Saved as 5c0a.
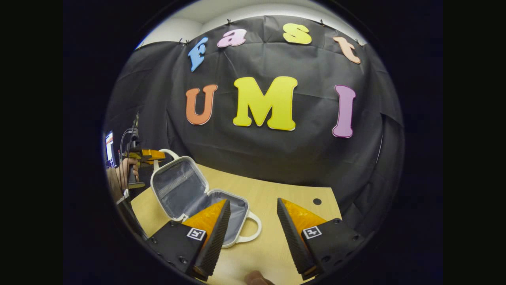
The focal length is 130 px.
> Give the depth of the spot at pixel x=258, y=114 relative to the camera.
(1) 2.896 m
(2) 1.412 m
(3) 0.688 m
(3)
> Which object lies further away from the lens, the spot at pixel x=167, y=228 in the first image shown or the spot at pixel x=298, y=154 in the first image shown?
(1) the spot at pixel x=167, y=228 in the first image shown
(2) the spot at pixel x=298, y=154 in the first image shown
(2)
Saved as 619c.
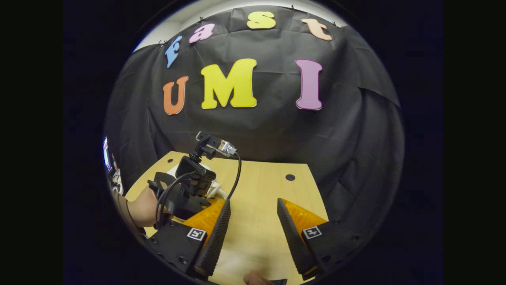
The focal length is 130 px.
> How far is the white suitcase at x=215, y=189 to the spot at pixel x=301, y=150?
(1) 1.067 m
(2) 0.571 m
(2)
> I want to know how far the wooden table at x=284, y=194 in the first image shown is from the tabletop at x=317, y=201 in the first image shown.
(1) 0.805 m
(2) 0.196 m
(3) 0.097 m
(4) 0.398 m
(2)
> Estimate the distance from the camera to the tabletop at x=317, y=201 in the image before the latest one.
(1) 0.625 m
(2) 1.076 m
(1)
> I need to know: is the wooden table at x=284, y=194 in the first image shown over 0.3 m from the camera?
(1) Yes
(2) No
(1)
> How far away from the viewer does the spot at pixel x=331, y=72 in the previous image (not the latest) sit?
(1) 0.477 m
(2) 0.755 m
(1)
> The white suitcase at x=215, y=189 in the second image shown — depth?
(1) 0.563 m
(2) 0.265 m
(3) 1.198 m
(1)
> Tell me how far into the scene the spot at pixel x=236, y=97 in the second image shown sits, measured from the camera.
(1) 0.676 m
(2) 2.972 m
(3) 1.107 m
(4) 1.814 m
(1)
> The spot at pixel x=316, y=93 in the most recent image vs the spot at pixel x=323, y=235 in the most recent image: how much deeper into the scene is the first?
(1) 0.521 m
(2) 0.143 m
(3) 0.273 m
(1)
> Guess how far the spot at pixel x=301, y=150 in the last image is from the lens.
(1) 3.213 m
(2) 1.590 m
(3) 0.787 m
(3)
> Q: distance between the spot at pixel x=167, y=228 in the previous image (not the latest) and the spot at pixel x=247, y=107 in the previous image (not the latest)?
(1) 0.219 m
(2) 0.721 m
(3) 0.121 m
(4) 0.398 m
(2)
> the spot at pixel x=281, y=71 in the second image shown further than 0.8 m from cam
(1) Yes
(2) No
(2)
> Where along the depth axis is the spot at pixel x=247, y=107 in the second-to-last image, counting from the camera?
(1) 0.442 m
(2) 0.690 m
(2)
